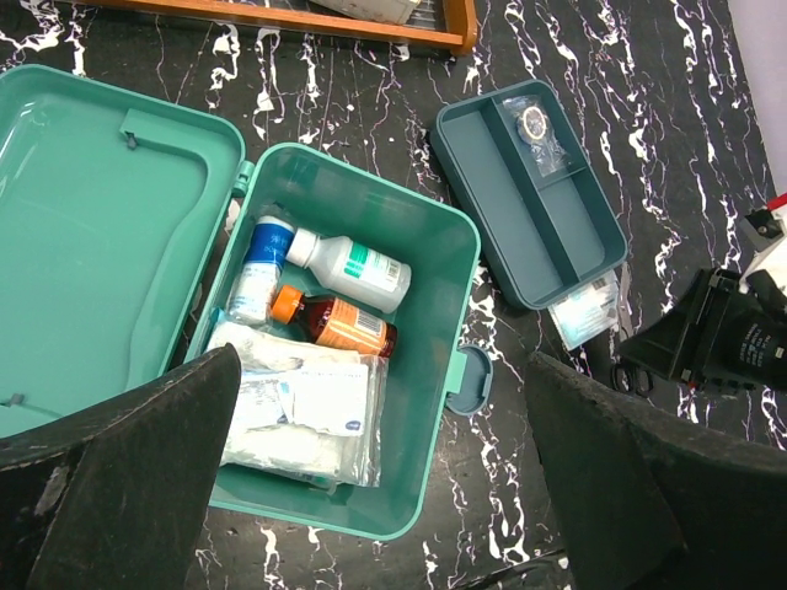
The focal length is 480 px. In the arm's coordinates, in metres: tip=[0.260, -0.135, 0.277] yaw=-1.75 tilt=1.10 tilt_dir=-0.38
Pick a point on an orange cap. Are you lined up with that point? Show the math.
Orange cap: pixel (285, 306)
Going straight down, the gripper lands at: (282, 376)
Error right in the image ≈ 0.006 m
Error up in the image ≈ 0.054 m
Image right, in the arm's axes = (cos(yaw), sin(yaw)) = (cos(-1.75), sin(-1.75)) = (-0.178, -0.984)
Image up, in the arm's axes = (-sin(yaw), cos(yaw)) = (0.984, -0.178)
Move = error right * image right + error up * image up = 0.006 * (-0.178, -0.984) + 0.054 * (0.984, -0.178) = (0.052, -0.016) m
Target = tip + move = (0.260, -0.135) + (0.052, -0.016) = (0.312, -0.151) m
Distance to move = sqrt(0.052^2 + (-0.016)^2) = 0.054 m
Lined up (within 0.02 m)? 0.054 >= 0.02, so no
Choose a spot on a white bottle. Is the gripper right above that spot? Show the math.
White bottle: pixel (346, 267)
Going straight down, the gripper lands at: (282, 376)
Error right in the image ≈ 0.050 m
Error up in the image ≈ 0.086 m
Image right, in the arm's axes = (cos(yaw), sin(yaw)) = (cos(-1.75), sin(-1.75)) = (-0.178, -0.984)
Image up, in the arm's axes = (-sin(yaw), cos(yaw)) = (0.984, -0.178)
Move = error right * image right + error up * image up = 0.050 * (-0.178, -0.984) + 0.086 * (0.984, -0.178) = (0.076, -0.065) m
Target = tip + move = (0.260, -0.135) + (0.076, -0.065) = (0.336, -0.200) m
Distance to move = sqrt(0.076^2 + (-0.065)^2) = 0.100 m
Lined up (within 0.02 m)? 0.100 >= 0.02, so no
